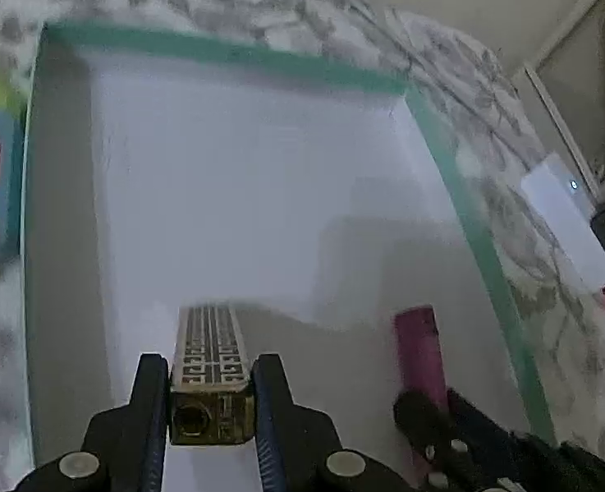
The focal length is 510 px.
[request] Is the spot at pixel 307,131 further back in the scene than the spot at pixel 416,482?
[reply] yes
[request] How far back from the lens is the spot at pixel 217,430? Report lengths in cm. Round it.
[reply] About 11 centimetres.
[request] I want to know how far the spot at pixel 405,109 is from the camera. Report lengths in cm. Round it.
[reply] 33 centimetres from the camera.
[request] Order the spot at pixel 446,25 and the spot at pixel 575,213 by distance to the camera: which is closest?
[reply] the spot at pixel 575,213
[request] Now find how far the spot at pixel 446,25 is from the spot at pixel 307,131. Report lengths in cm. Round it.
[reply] About 32 centimetres, straight-line.
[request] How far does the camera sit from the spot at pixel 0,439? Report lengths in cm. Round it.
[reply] It's roughly 14 centimetres from the lens.
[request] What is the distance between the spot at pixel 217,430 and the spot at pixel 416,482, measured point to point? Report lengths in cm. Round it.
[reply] roughly 13 centimetres
